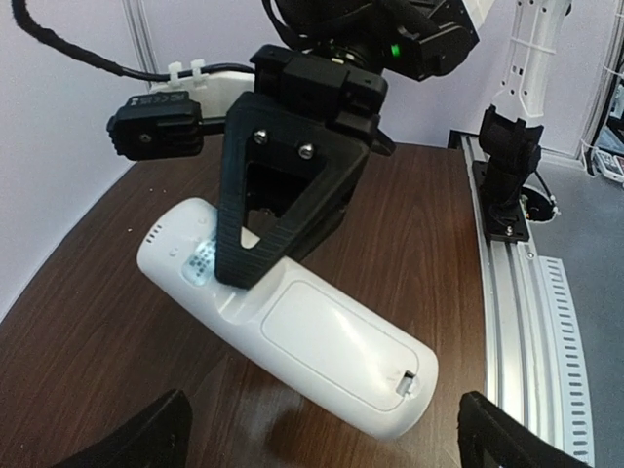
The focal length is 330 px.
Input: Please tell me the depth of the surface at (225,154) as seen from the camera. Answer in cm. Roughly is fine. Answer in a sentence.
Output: From where the picture was taken, the surface at (225,154) is about 13 centimetres away.
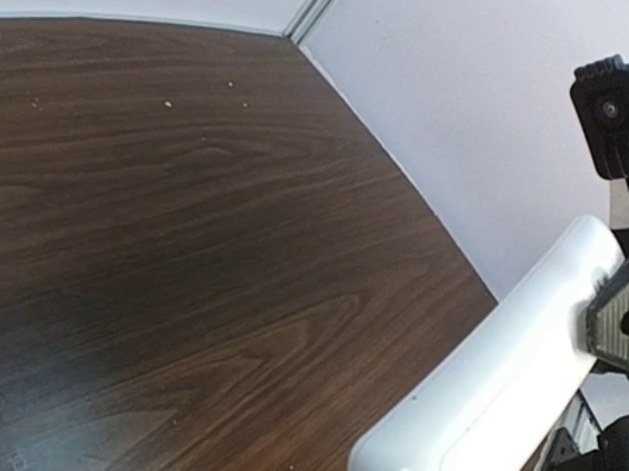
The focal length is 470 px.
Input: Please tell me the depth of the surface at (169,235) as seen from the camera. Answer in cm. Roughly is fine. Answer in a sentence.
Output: From where the picture was taken, the surface at (169,235) is about 36 centimetres away.
